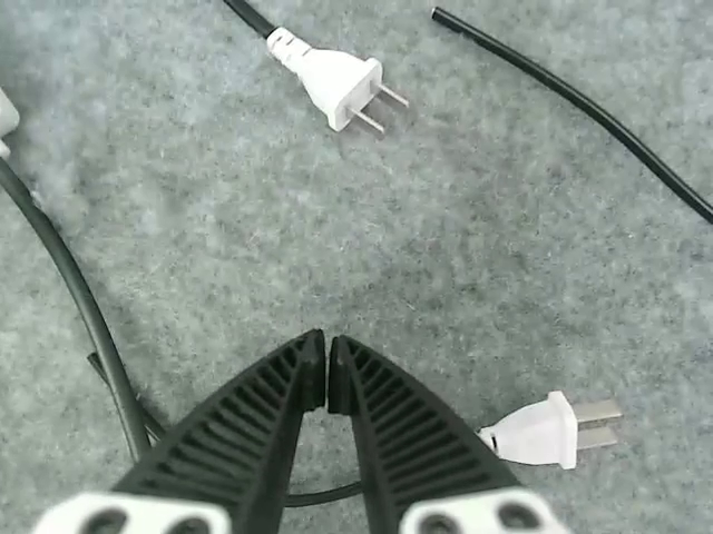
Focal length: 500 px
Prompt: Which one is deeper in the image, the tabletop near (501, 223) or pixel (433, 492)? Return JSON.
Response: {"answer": "tabletop near (501, 223)"}

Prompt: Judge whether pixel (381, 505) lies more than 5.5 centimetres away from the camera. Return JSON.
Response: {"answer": true}

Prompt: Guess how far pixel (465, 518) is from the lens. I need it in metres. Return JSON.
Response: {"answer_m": 0.072}

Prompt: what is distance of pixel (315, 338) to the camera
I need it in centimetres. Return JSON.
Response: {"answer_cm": 12.9}

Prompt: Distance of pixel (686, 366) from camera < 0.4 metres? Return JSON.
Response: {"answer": true}

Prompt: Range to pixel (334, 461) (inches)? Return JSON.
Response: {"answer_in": 6.3}

